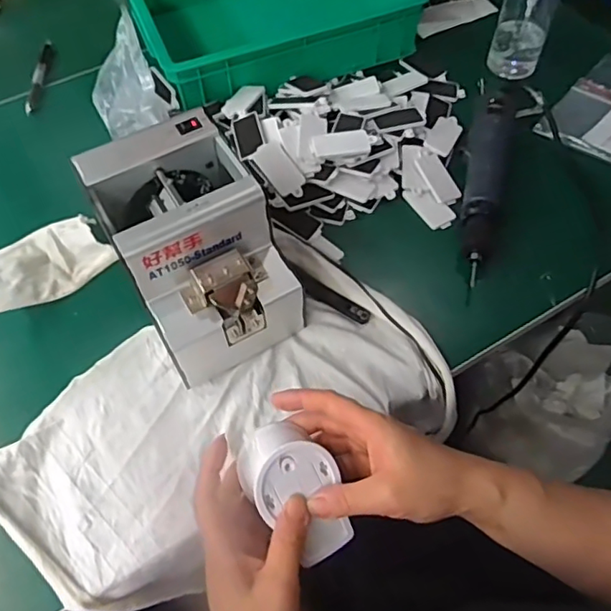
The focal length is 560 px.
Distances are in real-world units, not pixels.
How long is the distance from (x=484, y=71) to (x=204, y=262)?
0.49m

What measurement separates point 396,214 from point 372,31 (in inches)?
9.94

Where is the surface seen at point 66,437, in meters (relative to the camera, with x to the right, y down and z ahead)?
(-0.212, 0.116, 0.497)

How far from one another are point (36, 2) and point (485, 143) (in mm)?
675

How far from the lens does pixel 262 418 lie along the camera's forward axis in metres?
0.50

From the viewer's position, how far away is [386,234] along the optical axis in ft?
2.02

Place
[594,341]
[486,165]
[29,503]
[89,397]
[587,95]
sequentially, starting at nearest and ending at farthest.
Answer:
[29,503] → [89,397] → [486,165] → [587,95] → [594,341]

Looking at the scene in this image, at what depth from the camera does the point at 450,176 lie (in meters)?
0.63

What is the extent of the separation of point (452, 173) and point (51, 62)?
55.9 centimetres

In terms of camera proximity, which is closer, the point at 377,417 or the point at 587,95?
the point at 377,417

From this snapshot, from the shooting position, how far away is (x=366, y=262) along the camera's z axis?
620 mm

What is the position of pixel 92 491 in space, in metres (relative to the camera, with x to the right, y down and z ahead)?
(-0.178, 0.156, 0.471)

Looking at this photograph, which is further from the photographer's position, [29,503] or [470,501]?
[29,503]

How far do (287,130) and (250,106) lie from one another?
63 mm

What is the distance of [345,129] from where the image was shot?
62.0cm

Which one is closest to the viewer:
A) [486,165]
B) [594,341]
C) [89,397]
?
[89,397]

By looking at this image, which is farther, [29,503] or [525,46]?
[525,46]

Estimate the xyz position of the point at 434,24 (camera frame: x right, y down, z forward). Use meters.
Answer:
(0.180, -0.394, 0.787)

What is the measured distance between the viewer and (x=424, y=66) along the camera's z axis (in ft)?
2.45

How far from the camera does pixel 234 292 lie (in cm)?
46.6

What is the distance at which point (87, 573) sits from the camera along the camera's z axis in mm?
439

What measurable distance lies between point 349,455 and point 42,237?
15.64 inches

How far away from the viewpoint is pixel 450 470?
38.7 centimetres
